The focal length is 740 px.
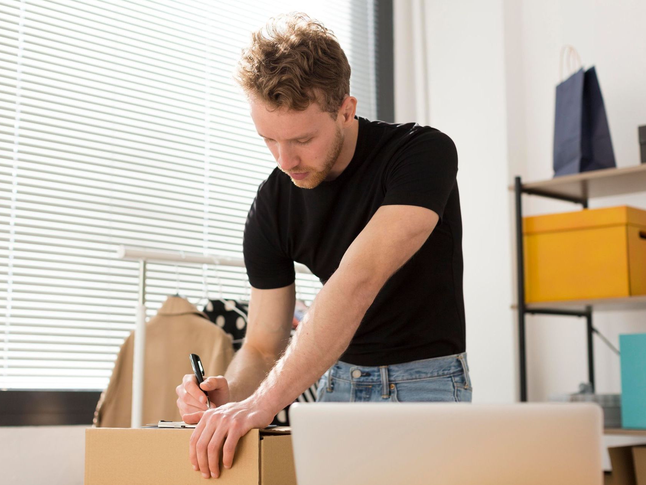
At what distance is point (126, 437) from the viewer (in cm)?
104

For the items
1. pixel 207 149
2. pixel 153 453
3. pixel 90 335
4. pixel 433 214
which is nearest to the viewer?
pixel 153 453

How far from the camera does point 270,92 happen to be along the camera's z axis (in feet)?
4.25

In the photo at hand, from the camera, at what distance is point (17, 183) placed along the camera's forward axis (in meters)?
2.05

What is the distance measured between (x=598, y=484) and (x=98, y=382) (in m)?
1.77

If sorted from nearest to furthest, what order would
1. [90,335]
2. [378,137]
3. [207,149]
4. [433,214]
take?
[433,214]
[378,137]
[90,335]
[207,149]

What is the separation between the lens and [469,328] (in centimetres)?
286

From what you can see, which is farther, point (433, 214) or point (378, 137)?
point (378, 137)

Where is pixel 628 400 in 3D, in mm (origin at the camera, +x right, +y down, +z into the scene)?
(900, 466, 2174)

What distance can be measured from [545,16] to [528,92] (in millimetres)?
296

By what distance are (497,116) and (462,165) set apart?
234 millimetres

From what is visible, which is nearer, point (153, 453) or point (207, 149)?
point (153, 453)

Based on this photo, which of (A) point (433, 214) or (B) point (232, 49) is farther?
(B) point (232, 49)

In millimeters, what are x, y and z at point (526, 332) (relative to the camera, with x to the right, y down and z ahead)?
(770, 339, 2800)

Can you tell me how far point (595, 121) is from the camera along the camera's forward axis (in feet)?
7.86

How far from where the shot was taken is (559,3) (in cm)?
284

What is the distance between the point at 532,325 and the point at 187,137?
145 centimetres

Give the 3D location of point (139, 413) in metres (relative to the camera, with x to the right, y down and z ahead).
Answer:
(-0.43, 0.40, 1.73)

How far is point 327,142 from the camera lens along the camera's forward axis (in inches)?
54.5

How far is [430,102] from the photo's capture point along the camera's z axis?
3.13 meters

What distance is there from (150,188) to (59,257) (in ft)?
1.18

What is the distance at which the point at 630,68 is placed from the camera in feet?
8.63

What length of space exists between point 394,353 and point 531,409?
74cm
